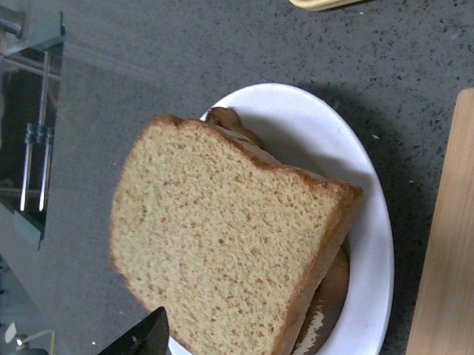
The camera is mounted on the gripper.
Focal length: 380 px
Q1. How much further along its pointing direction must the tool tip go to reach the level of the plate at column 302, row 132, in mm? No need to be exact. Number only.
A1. 114

